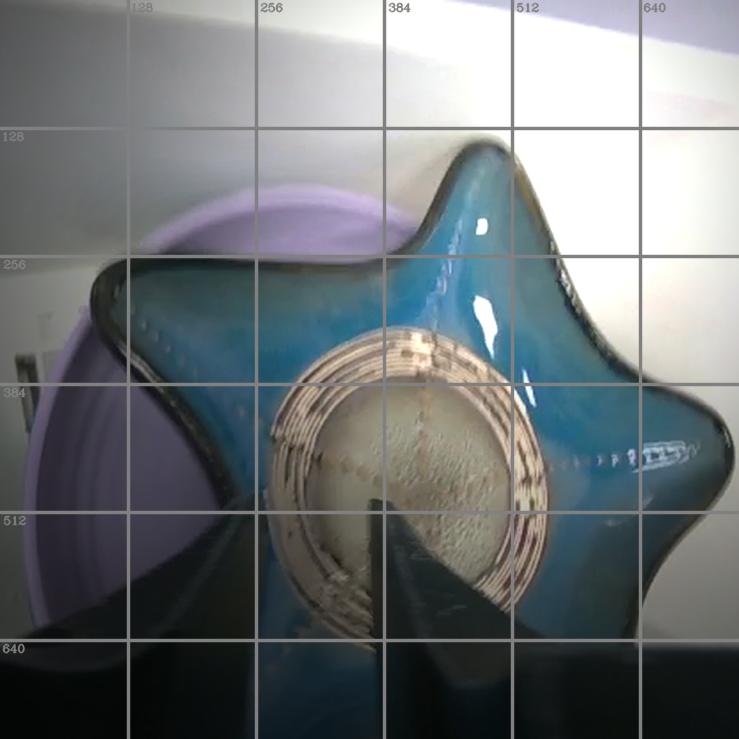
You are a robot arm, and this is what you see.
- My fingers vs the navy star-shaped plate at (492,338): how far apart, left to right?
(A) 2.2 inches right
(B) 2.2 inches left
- A
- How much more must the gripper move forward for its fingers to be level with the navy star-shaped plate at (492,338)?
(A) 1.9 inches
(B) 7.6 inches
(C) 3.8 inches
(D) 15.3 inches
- C
